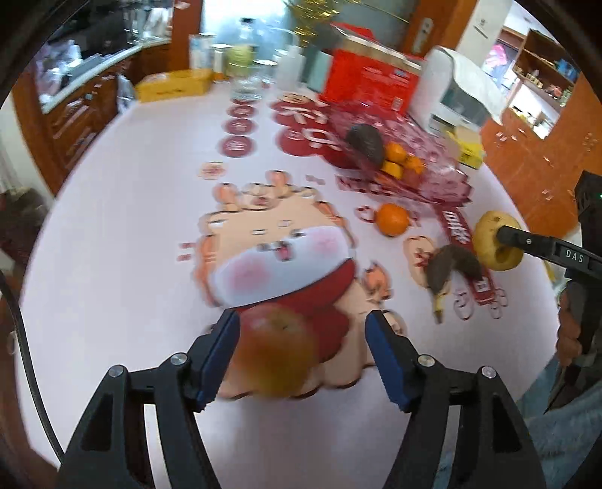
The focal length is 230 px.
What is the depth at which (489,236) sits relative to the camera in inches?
7.22

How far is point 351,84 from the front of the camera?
1.407 ft

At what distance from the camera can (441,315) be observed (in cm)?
24.3

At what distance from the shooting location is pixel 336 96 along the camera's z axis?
1.499ft

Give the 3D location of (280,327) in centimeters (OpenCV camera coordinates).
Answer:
(-1.3, 4.8, 15.0)

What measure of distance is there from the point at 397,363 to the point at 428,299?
22.0 cm

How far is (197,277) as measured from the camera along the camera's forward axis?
0.21 metres

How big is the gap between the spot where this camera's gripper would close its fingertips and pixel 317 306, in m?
0.09

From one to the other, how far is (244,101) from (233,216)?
0.34 metres

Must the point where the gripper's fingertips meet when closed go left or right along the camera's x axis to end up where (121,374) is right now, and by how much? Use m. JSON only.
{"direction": "left", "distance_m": 0.065}

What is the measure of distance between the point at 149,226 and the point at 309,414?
0.25 meters

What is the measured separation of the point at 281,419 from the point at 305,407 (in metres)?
0.02

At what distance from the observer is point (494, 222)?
0.18 meters

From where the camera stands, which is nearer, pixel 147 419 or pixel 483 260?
pixel 147 419

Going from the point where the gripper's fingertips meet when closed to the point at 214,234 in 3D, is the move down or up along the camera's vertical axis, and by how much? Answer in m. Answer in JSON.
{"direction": "up", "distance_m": 0.057}

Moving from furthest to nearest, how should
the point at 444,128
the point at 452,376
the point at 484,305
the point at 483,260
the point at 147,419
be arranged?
the point at 444,128 → the point at 484,305 → the point at 483,260 → the point at 147,419 → the point at 452,376

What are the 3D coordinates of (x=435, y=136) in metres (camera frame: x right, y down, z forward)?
(0.426, -0.370, 0.561)

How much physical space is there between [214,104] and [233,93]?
5.3 centimetres

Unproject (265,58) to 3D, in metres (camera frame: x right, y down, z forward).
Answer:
(-0.096, -0.553, 0.470)

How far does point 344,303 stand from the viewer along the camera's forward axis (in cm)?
22.7

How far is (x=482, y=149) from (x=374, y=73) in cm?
40.6

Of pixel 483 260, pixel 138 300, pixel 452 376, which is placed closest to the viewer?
pixel 452 376

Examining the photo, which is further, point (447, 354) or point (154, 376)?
point (447, 354)

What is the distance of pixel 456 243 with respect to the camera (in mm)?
319

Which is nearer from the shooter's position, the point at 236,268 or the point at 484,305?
the point at 236,268

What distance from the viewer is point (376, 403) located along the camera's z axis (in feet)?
0.59

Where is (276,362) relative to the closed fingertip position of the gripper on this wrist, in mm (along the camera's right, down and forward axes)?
(-15, 35, 9)
